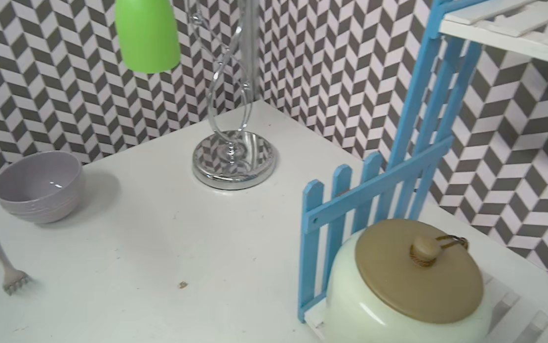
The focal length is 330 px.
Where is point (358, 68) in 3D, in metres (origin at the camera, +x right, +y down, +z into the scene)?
(0.130, -0.151, 0.554)

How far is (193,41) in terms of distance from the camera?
2.219 ft

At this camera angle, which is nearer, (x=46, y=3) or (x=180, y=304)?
(x=180, y=304)

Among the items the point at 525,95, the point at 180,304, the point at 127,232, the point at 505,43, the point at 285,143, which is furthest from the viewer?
the point at 285,143

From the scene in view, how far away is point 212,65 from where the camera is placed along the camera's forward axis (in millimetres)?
725

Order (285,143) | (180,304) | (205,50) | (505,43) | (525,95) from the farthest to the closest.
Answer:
(205,50), (285,143), (525,95), (180,304), (505,43)

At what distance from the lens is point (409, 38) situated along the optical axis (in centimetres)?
48.0

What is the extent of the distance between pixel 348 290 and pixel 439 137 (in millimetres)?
186

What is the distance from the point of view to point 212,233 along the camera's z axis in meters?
0.459

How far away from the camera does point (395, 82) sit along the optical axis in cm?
51.3

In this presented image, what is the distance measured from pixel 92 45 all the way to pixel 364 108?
0.472 m

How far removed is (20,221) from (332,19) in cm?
56.5

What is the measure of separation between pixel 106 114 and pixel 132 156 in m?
0.109

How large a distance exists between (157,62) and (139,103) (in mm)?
222

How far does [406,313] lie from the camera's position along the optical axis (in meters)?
0.250

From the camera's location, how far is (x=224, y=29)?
704 mm

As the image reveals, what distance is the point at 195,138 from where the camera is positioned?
2.101ft

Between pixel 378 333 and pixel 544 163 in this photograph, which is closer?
pixel 378 333

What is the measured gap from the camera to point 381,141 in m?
0.560

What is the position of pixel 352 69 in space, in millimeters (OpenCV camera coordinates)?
(124, -151, 562)

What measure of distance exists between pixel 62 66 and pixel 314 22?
0.434m

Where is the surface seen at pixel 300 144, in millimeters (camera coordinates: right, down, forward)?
(48, -46, 640)

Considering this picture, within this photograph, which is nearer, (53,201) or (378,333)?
(378,333)
